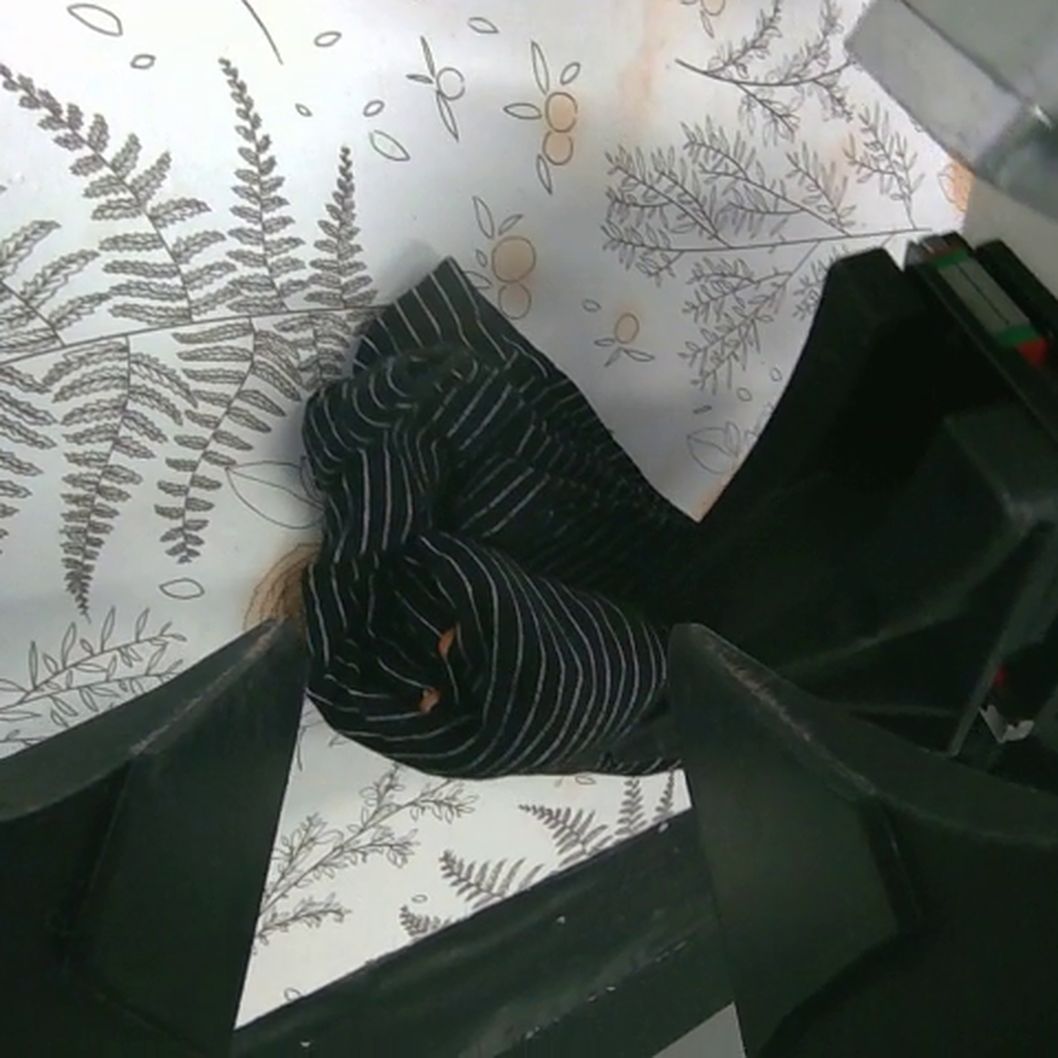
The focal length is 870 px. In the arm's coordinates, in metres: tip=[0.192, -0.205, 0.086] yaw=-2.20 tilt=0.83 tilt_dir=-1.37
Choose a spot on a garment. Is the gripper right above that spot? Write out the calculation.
Garment: pixel (492, 583)
Going straight down, the gripper lands at: (338, 558)
Gap right in the picture ~ 0.021 m
Gap up in the picture ~ -0.001 m
Picture right, in the arm's axes = (cos(yaw), sin(yaw)) = (cos(-2.20), sin(-2.20)) = (-0.589, -0.808)
Picture up, in the arm's axes = (-sin(yaw), cos(yaw)) = (0.808, -0.589)
Move = gap right * picture right + gap up * picture up = 0.021 * (-0.589, -0.808) + (-0.001) * (0.808, -0.589) = (-0.013, -0.016) m
New position = tip + move = (0.192, -0.205) + (-0.013, -0.016) = (0.179, -0.221) m
Distance to move = sqrt((-0.013)**2 + (-0.016)**2) = 0.021 m
Lined up (within 0.02 m)? 0.021 >= 0.02, so no
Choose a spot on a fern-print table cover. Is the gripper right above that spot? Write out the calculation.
Fern-print table cover: pixel (104, 230)
Going straight down, the gripper lands at: (338, 558)
Gap right in the picture ~ -0.038 m
Gap up in the picture ~ 0.069 m
Picture right, in the arm's axes = (cos(yaw), sin(yaw)) = (cos(-2.20), sin(-2.20)) = (-0.589, -0.808)
Picture up, in the arm's axes = (-sin(yaw), cos(yaw)) = (0.808, -0.589)
Move = gap right * picture right + gap up * picture up = -0.038 * (-0.589, -0.808) + 0.069 * (0.808, -0.589) = (0.078, -0.010) m
New position = tip + move = (0.192, -0.205) + (0.078, -0.010) = (0.270, -0.215) m
Distance to move = sqrt(0.078**2 + (-0.010)**2) = 0.079 m
Lined up (within 0.02 m)? 0.079 >= 0.02, so no
